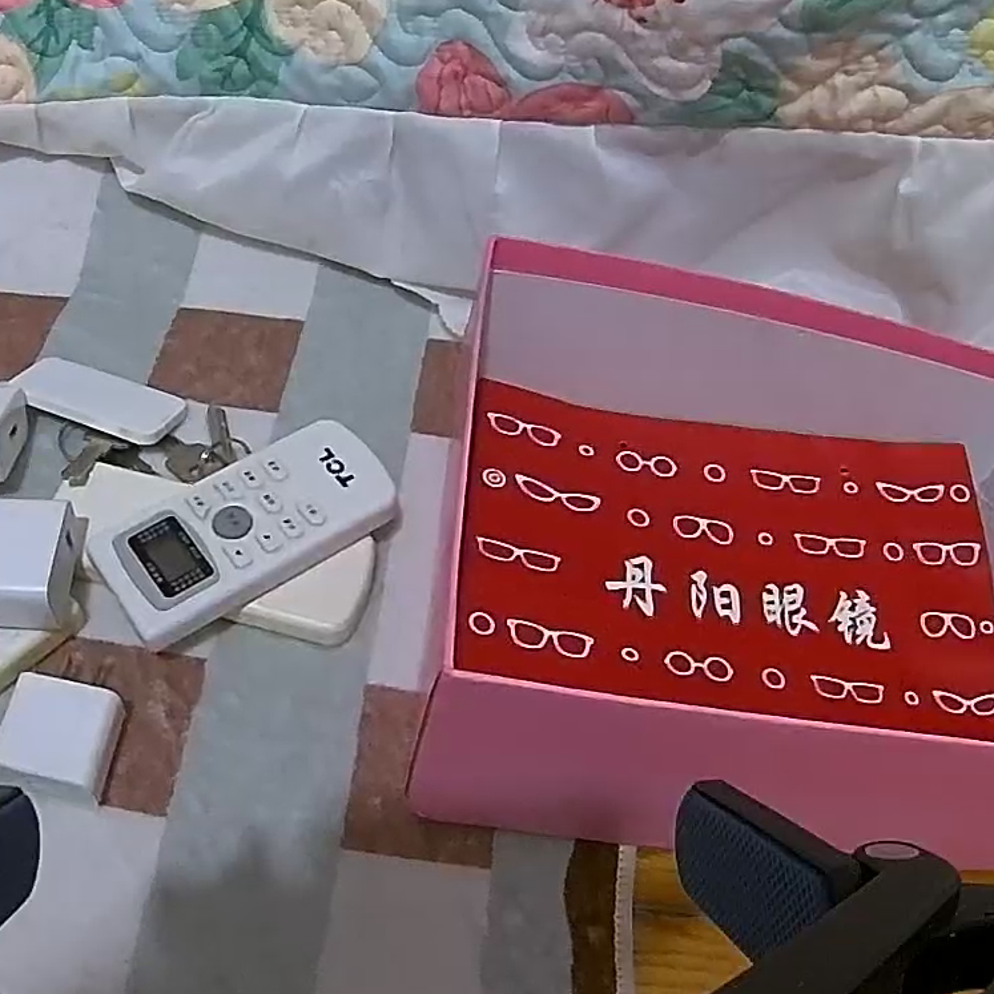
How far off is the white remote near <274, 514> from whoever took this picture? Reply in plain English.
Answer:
0.393 m from the camera.
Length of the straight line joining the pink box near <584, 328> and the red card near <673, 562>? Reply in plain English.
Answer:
~0.106 m
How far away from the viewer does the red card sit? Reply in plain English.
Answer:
About 0.395 m.
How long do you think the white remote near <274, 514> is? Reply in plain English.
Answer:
It's about 0.121 m long.
